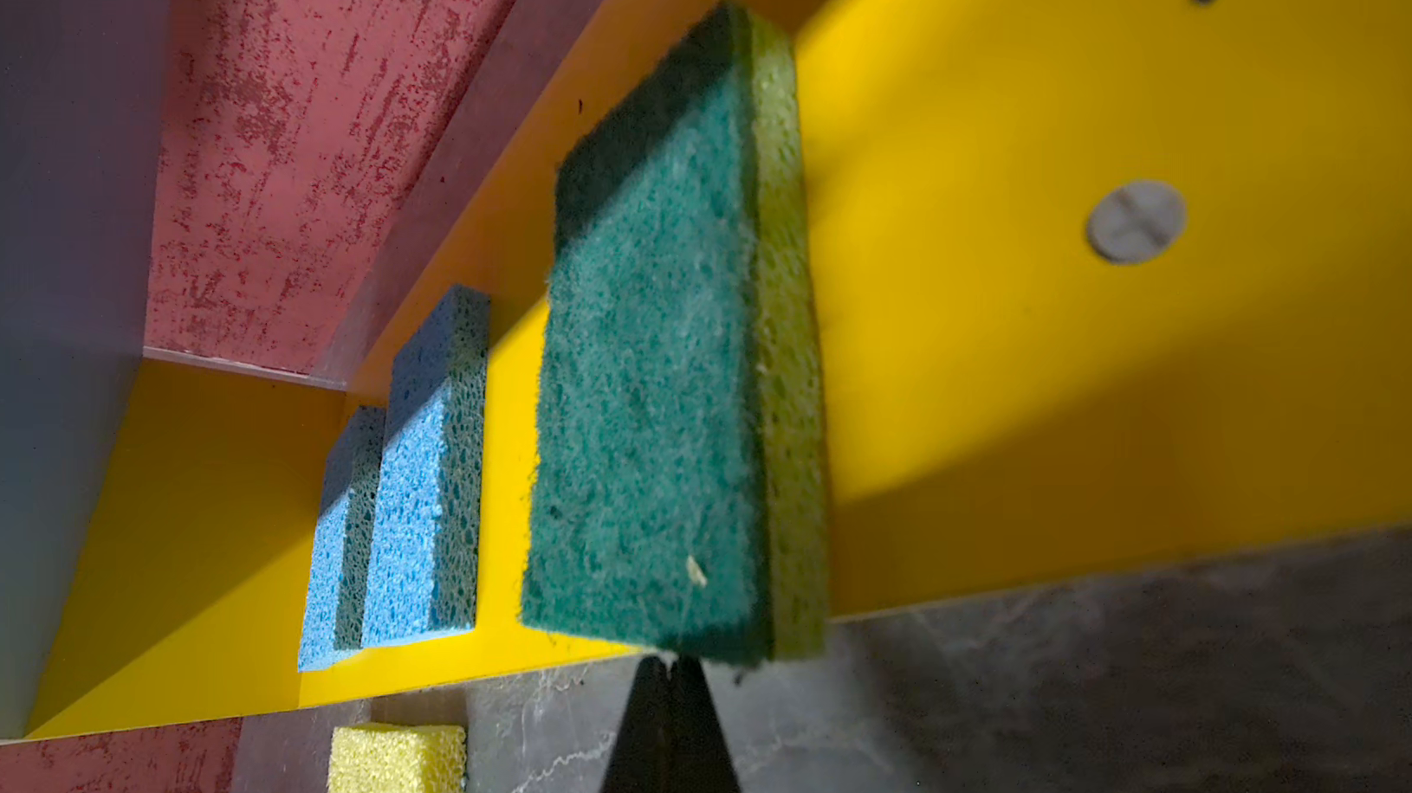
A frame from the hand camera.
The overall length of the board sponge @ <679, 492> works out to 0.116 m.
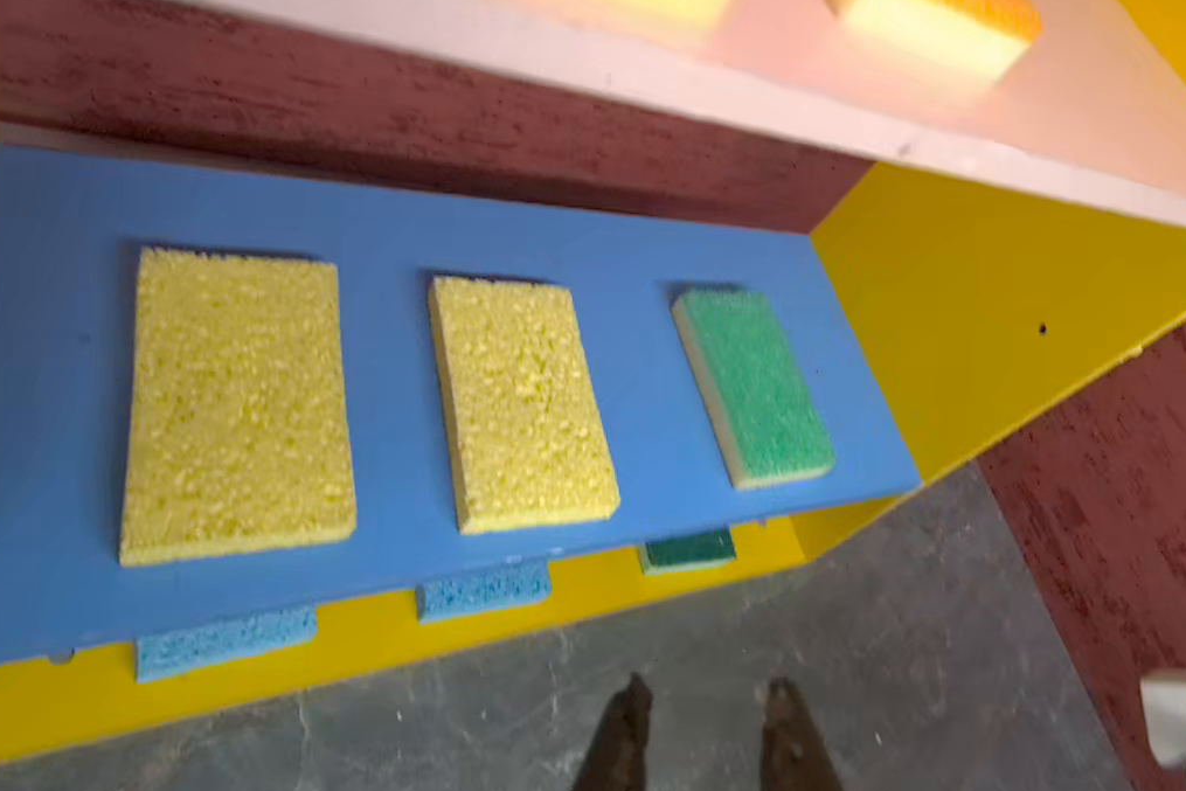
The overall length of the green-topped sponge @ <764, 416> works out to 0.118 m.
